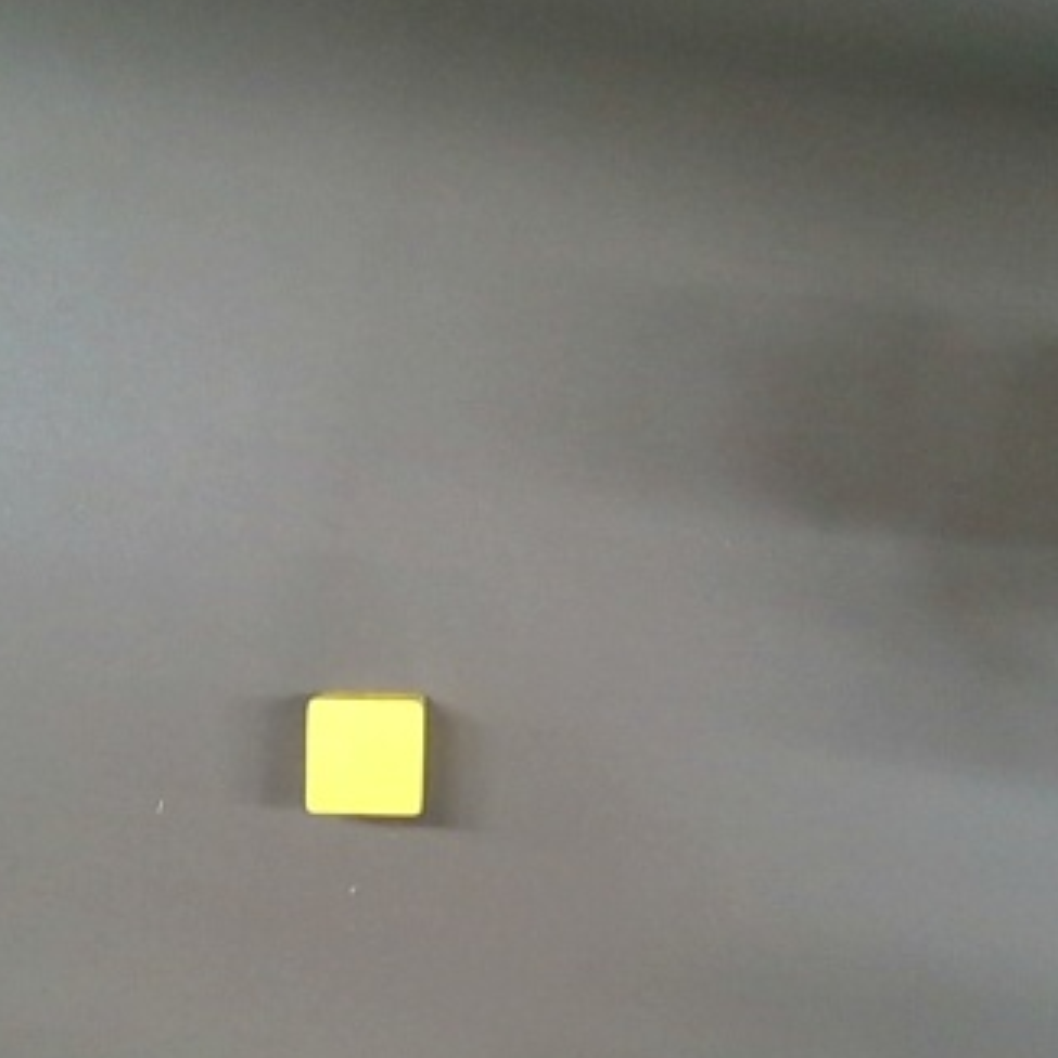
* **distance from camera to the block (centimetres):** 53.3
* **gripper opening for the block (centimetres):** 5.4
